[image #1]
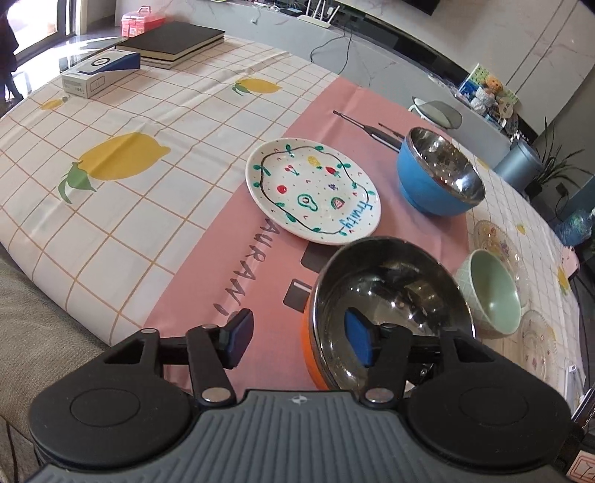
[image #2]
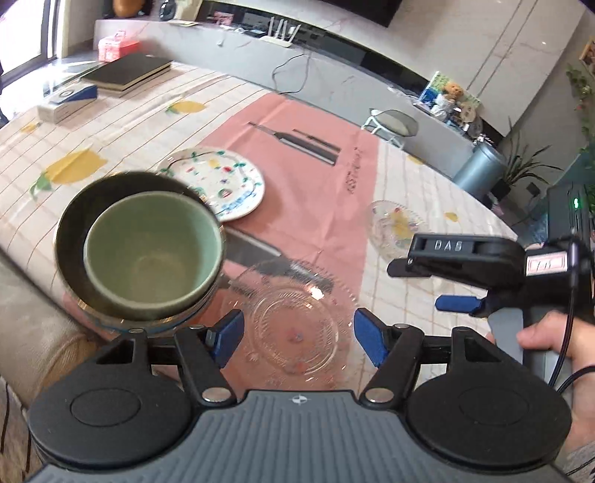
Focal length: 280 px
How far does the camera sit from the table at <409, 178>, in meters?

0.537 meters

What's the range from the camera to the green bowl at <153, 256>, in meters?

0.193 meters

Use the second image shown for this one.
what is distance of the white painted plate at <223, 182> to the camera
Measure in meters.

0.337 meters

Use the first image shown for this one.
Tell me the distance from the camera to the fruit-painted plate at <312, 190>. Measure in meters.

0.268 meters

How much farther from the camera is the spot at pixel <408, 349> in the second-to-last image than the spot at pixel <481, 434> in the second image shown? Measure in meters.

0.043 meters

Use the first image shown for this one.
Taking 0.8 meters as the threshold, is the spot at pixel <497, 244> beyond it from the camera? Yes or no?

No

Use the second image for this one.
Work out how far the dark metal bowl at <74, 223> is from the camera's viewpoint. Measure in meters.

0.147 meters

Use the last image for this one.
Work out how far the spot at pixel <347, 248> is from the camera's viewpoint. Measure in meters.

0.349 meters

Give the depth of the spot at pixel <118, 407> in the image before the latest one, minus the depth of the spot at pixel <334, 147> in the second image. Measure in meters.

-0.451 meters

